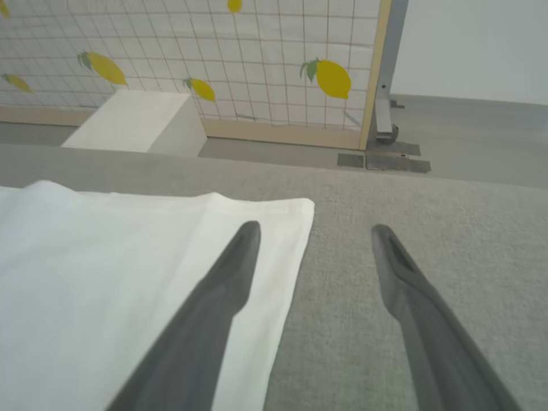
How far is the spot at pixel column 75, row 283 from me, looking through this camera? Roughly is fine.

Roughly 19 cm.

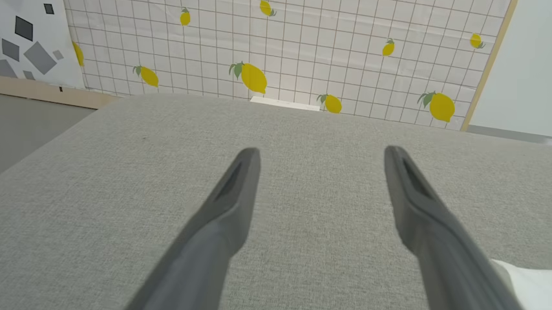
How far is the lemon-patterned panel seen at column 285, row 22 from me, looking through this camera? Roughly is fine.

Roughly 86 cm.

